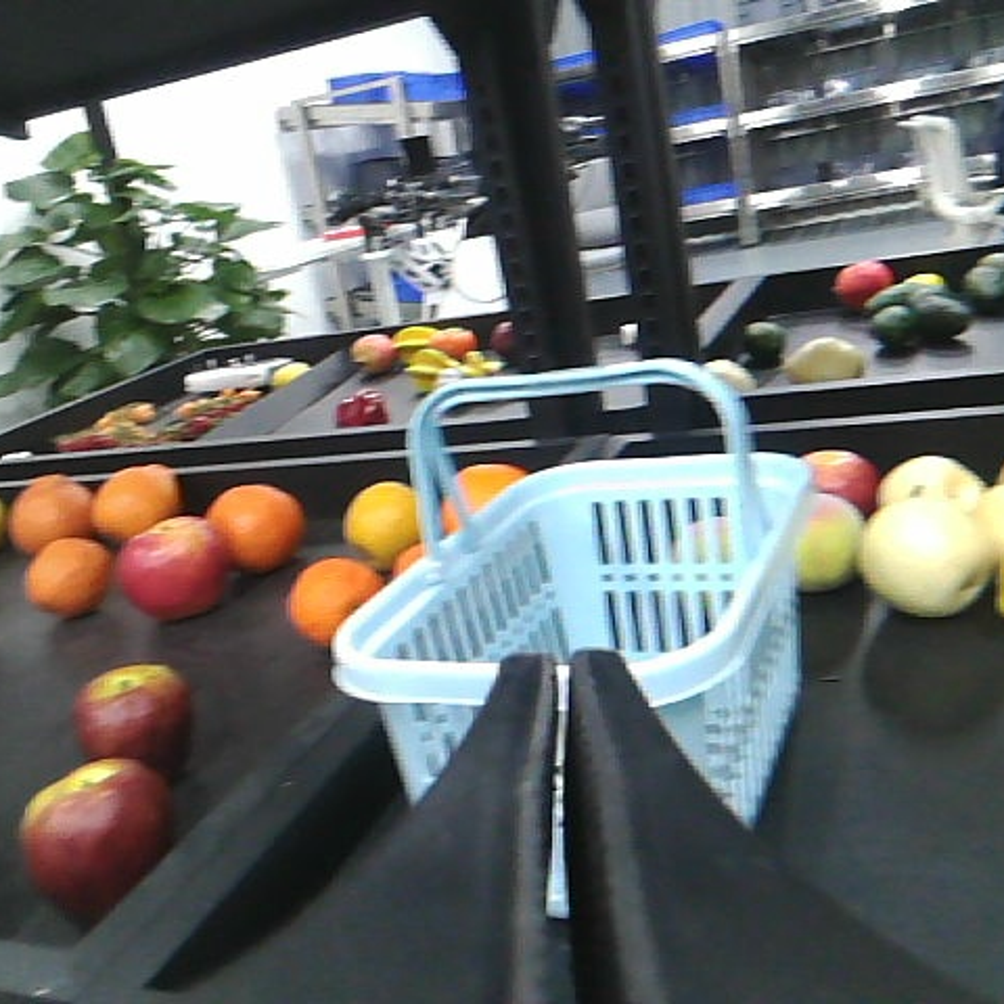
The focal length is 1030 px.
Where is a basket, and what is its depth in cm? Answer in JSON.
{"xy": [653, 559], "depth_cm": 73.5}
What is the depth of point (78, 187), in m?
3.02
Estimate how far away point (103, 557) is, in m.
1.05
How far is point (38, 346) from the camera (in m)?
3.02
